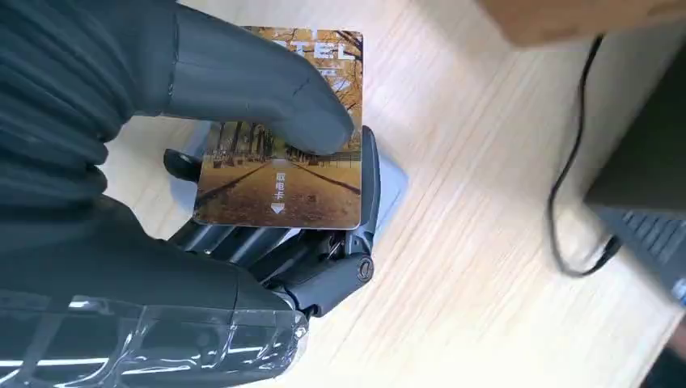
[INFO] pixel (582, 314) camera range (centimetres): 34.4
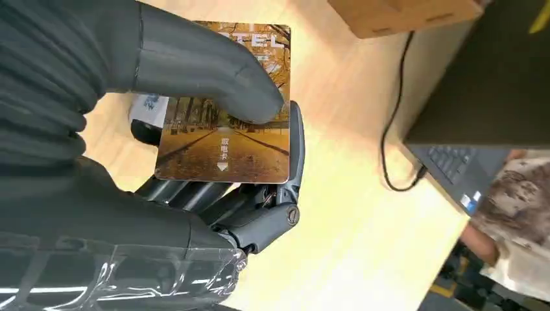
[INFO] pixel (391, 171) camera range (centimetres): 38.8
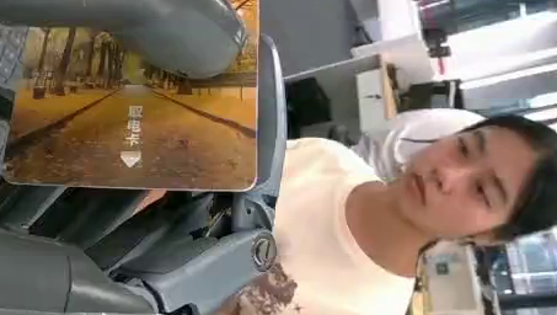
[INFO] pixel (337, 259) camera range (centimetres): 80.8
